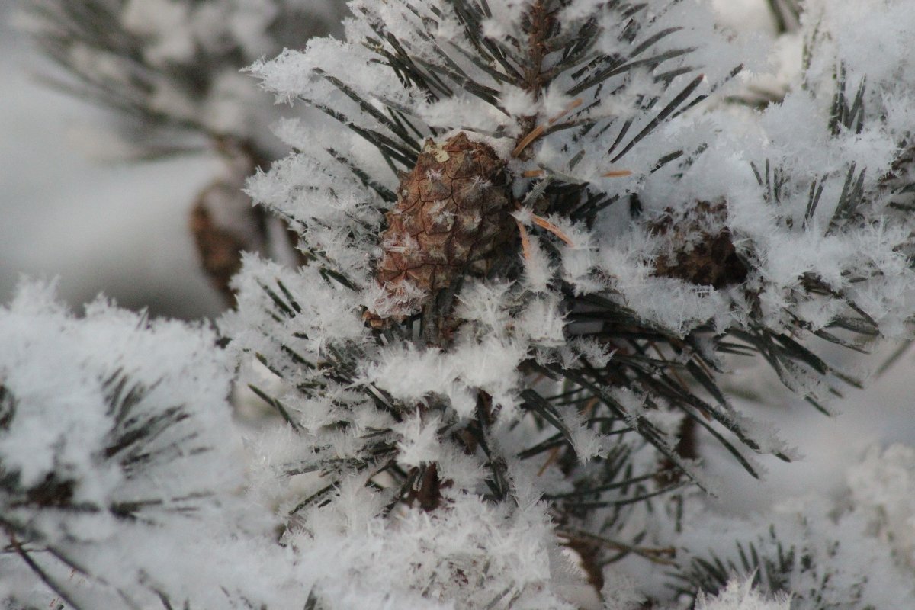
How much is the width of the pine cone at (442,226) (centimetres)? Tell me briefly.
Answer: Around 2.3cm across.
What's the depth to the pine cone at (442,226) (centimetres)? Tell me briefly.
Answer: Depth: 20.9cm.
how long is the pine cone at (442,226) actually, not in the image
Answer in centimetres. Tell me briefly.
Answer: About 4.4cm, I think.
